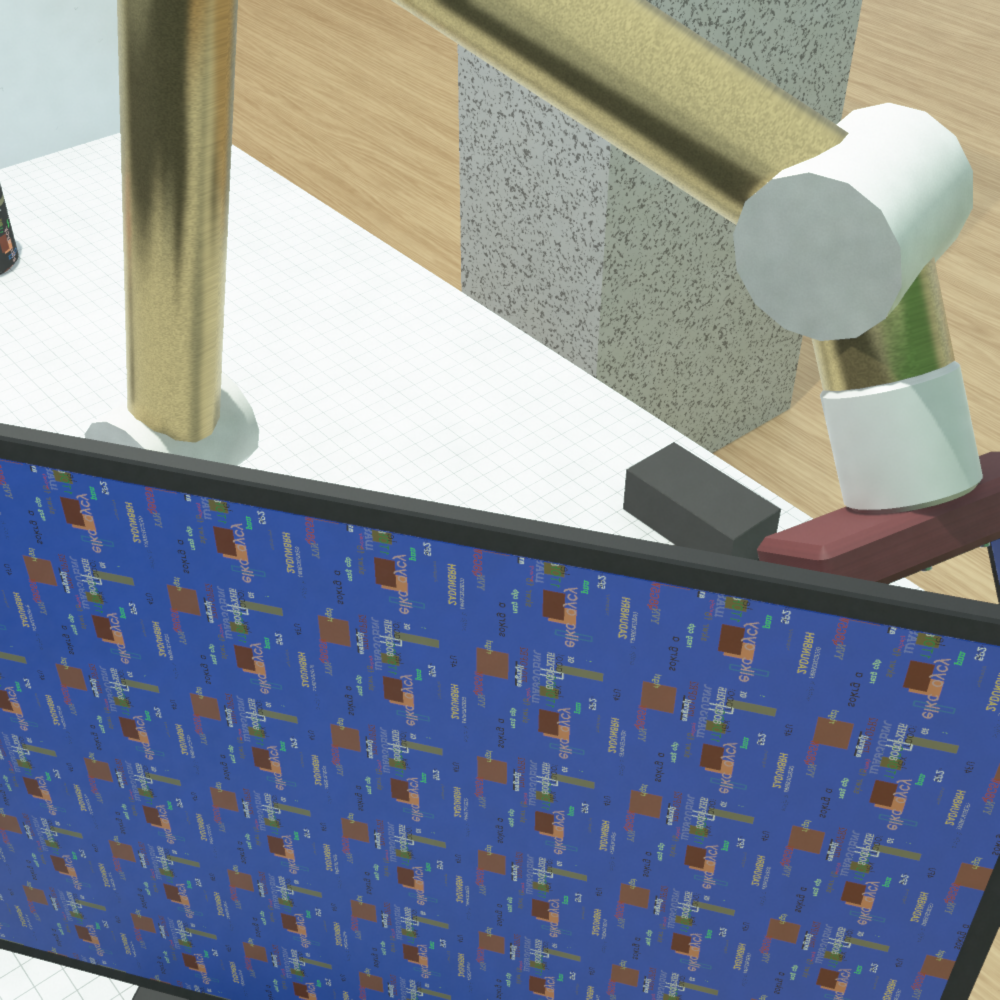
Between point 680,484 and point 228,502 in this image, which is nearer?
point 228,502

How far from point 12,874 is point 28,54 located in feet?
3.501

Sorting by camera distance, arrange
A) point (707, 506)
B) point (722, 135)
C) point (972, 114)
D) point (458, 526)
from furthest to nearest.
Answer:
point (972, 114), point (707, 506), point (722, 135), point (458, 526)

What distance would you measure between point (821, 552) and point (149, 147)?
400 millimetres

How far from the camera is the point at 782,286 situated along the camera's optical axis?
58.9 centimetres

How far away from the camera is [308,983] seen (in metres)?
0.596

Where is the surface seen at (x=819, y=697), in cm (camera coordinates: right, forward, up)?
(9.5, 40.2, -5.9)

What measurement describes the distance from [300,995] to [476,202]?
167.5 centimetres

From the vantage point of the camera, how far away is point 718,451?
243.4 centimetres

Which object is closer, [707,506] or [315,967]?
[315,967]

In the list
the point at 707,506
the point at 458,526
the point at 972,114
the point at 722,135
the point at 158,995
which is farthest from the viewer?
the point at 972,114

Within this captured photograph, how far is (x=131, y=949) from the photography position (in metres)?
0.621

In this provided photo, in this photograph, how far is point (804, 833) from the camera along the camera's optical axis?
0.443 m

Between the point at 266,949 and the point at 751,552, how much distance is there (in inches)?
19.85

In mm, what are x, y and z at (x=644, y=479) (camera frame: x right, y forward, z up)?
(107, 995, 15)

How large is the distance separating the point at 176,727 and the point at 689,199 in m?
1.646

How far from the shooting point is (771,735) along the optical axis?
418 mm

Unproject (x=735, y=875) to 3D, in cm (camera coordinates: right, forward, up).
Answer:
(8.2, 46.7, -13.0)

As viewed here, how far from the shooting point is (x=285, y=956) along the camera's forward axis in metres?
0.587

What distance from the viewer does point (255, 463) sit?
1.071 meters

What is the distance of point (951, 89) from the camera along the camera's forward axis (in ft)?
12.023

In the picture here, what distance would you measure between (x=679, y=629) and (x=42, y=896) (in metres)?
0.364
